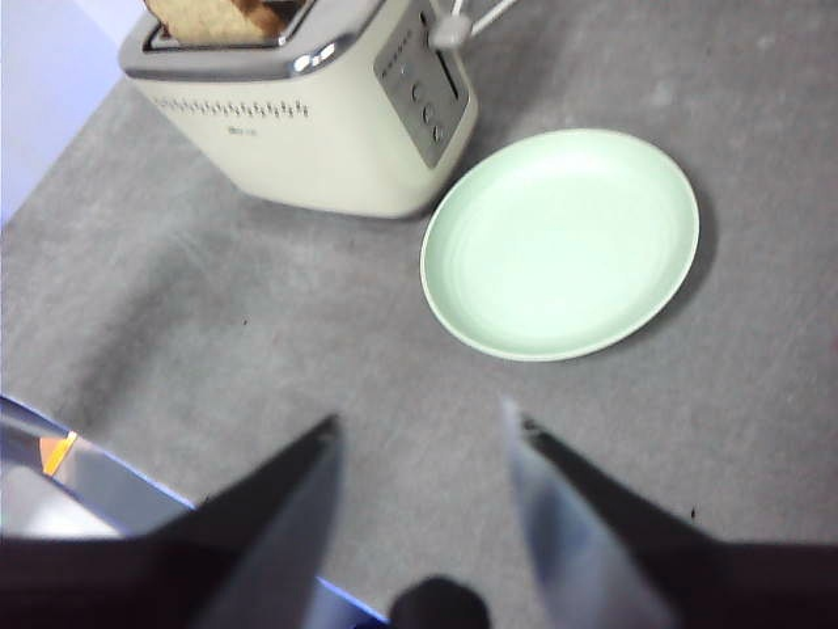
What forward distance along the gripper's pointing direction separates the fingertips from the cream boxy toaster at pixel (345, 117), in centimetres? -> 31.1 cm.
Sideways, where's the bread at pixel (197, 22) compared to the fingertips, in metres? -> Probably 0.165 m left.
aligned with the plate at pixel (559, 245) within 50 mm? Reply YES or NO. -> NO.
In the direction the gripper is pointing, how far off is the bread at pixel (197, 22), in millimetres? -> 354 mm along the approach axis.
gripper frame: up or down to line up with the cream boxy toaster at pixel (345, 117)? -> Move up.
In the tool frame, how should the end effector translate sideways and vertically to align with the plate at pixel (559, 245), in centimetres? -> Move 9.5 cm right and 3.7 cm down.
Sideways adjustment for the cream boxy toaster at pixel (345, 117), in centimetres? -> That's 5.7 cm left.
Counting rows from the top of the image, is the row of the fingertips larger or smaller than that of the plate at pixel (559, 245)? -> The row number is larger for the fingertips.
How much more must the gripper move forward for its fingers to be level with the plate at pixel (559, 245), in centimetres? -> The plate at pixel (559, 245) is 30.0 cm ahead.
